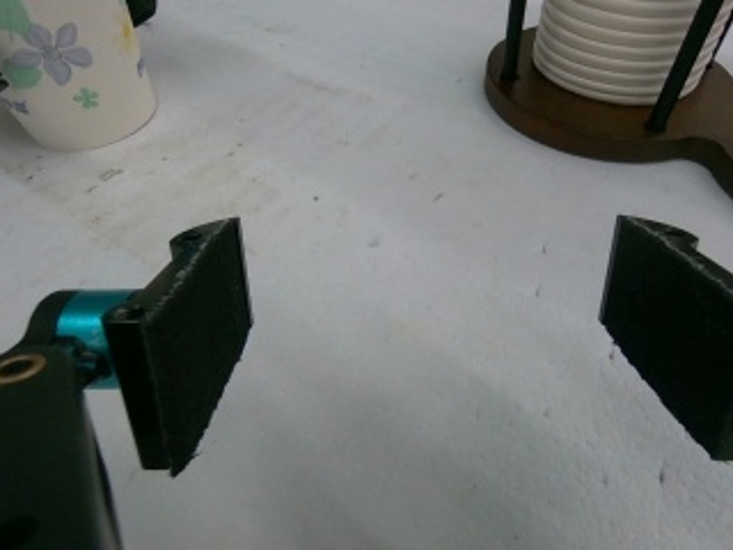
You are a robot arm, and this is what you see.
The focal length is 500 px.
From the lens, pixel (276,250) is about 0.168 m away.
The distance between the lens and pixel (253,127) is 0.217 m.
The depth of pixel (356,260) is 0.164 m.
